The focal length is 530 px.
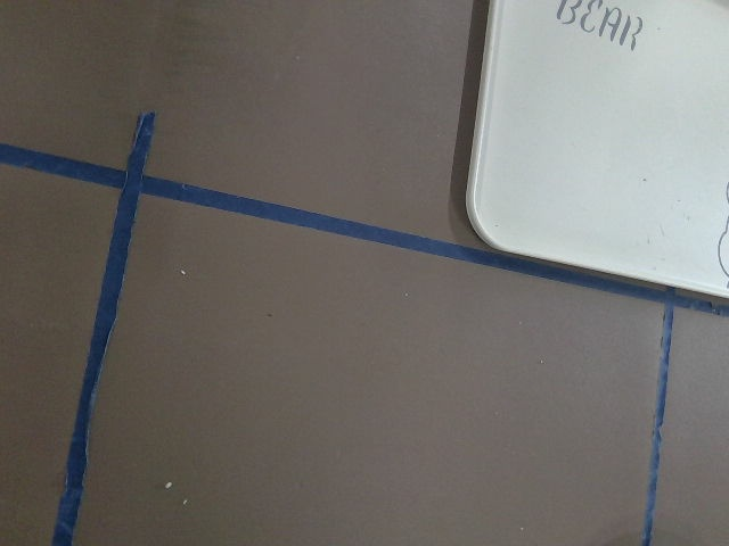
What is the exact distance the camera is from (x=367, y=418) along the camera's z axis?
0.33m

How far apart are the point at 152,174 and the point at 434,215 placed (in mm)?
172

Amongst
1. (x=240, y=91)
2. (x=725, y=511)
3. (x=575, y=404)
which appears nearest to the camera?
(x=240, y=91)

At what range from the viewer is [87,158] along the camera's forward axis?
0.902ft

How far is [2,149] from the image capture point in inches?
10.30

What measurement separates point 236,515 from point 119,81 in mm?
246

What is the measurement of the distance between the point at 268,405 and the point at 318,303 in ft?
0.21

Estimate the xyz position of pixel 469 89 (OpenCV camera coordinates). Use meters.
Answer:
(0.071, -0.127, 0.359)

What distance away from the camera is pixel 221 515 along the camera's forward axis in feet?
0.96

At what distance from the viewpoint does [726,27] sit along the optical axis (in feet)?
1.48

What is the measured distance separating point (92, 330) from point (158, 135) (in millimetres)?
109

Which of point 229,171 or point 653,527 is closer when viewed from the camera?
point 229,171

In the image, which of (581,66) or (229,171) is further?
(581,66)

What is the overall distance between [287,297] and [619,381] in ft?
0.86

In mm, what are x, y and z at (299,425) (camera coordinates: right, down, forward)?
(-39, 88, 310)

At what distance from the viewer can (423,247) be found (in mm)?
343

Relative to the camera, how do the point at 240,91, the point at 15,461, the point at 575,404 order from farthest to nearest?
the point at 575,404 → the point at 240,91 → the point at 15,461

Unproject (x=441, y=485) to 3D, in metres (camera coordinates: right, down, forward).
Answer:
(0.049, 0.135, 0.342)

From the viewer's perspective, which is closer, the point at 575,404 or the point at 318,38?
the point at 318,38

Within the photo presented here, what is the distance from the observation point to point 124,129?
282mm

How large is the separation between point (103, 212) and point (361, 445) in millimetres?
198

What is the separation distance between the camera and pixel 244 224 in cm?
30.2

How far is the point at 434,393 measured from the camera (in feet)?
1.12
